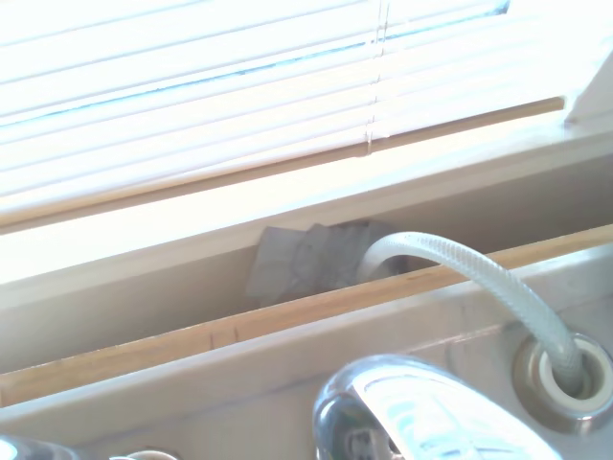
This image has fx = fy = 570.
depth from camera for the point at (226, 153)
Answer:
Looks like 45.0 cm.
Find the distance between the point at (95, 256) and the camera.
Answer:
Looks like 43.9 cm.
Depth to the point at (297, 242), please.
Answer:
Close to 47.1 cm.
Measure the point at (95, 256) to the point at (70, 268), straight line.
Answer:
2.0 cm
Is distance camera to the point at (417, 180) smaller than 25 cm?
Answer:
No.
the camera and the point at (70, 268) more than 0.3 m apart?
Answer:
Yes.
